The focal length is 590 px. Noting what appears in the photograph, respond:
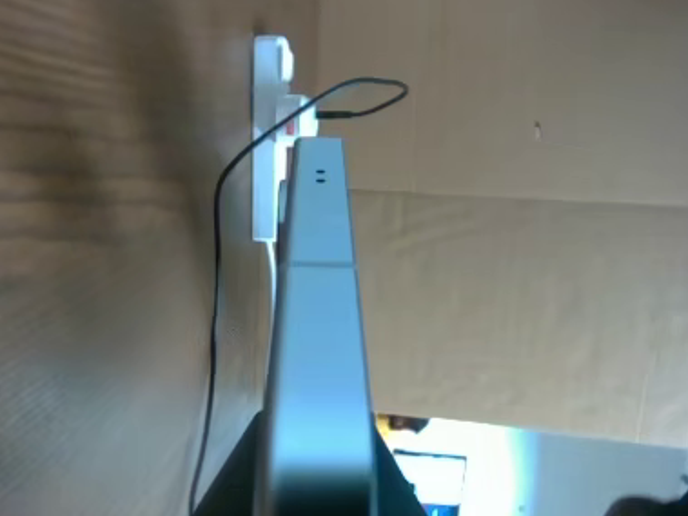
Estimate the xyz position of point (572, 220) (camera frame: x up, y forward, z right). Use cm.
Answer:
(6.2, 99.6, 37.5)

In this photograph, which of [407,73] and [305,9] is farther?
[407,73]

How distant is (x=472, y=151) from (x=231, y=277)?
0.582 metres

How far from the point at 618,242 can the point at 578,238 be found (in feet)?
0.204

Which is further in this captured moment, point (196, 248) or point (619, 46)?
point (619, 46)

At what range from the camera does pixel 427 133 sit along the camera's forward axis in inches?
39.15

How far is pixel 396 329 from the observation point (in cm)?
108.5

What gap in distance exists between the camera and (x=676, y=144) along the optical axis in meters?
0.943

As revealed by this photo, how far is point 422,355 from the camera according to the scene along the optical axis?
108.9 cm

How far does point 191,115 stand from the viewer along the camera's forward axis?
1.346 ft

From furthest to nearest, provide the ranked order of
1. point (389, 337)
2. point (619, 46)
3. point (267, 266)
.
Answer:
point (389, 337) → point (619, 46) → point (267, 266)

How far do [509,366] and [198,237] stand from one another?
0.774 metres

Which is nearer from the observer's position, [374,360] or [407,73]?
[407,73]

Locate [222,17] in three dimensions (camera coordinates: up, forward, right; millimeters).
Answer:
(193, 461, -98)

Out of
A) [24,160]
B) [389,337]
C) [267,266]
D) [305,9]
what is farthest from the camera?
[389,337]

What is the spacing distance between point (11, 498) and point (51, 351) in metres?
0.060

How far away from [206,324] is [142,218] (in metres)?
0.156

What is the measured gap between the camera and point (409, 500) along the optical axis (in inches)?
2.76

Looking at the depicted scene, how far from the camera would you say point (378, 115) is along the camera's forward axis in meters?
1.000

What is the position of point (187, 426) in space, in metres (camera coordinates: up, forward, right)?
(-0.127, 0.446, -0.119)

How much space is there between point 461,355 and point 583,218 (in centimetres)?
31.2

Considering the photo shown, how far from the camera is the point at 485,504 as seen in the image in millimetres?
4010

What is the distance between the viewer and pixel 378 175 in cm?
102.4
